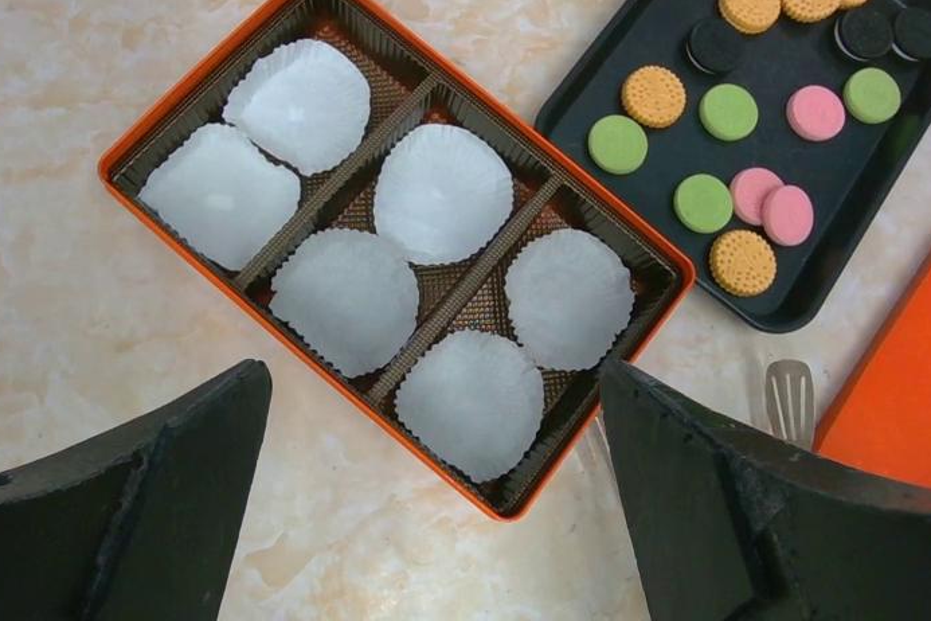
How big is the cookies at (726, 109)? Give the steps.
Actual size ≈ 4.6 cm
Opposite edges: (715, 86), (741, 139)
Size in the image = √((741 - 715)² + (139 - 86)²) = 59 px
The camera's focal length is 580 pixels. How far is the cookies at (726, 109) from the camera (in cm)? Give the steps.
Distance = focal length × actual size / size in the image = 580 × 4.6 / 59 = 45.2 cm
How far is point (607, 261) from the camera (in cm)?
39.9
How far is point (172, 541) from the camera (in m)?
0.096
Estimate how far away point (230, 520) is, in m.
0.122
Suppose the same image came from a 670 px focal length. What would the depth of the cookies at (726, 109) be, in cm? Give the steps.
Distance = focal length × actual size / size in the image = 670 × 4.6 / 59 = 52.2 cm
